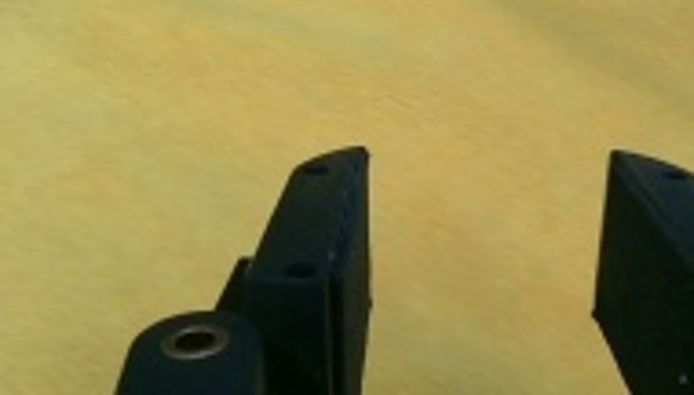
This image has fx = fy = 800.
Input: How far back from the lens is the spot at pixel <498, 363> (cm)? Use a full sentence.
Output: The spot at pixel <498, 363> has a depth from the camera of 16.3 cm.
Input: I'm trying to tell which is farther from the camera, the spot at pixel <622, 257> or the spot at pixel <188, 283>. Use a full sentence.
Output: From the camera's viewpoint, the farther of the spot at pixel <622, 257> and the spot at pixel <188, 283> is the spot at pixel <188, 283>.
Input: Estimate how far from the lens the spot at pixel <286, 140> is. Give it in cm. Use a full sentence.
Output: The spot at pixel <286, 140> appears at a camera distance of 19.5 cm.
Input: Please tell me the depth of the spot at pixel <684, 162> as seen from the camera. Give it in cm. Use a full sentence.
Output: The spot at pixel <684, 162> is at a depth of 19.5 cm.
